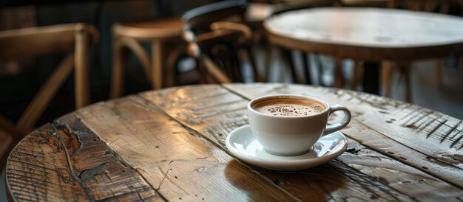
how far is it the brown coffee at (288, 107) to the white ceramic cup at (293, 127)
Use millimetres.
69 mm
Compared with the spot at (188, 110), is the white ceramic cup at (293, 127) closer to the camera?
Yes
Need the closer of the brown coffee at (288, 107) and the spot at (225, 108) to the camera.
The brown coffee at (288, 107) is nearer.
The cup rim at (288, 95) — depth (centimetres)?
That's 102 cm.
